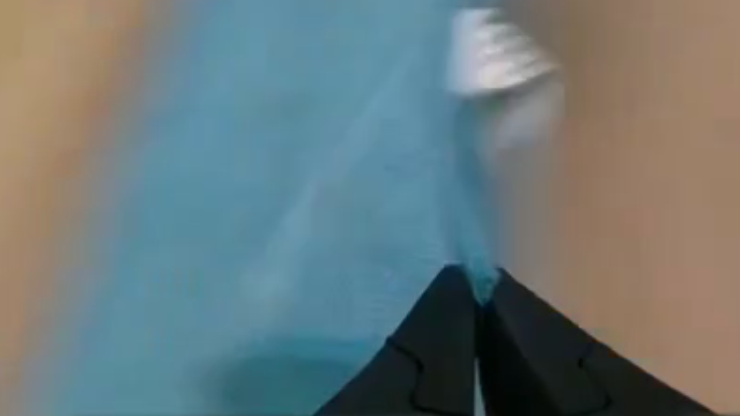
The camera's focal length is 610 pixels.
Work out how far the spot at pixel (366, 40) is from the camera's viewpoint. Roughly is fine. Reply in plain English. The camera sees the spot at pixel (366, 40) at a depth of 270 millimeters.
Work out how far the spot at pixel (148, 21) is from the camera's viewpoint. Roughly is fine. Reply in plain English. The camera sees the spot at pixel (148, 21) at a depth of 300 millimeters.
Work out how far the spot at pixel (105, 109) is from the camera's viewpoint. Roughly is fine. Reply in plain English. The camera sees the spot at pixel (105, 109) at a depth of 274 millimeters.
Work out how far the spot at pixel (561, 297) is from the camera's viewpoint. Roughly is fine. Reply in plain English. The camera sees the spot at pixel (561, 297) at a depth of 206 millimeters.
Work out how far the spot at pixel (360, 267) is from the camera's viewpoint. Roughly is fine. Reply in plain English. The camera sees the spot at pixel (360, 267) at a depth of 212 millimeters.
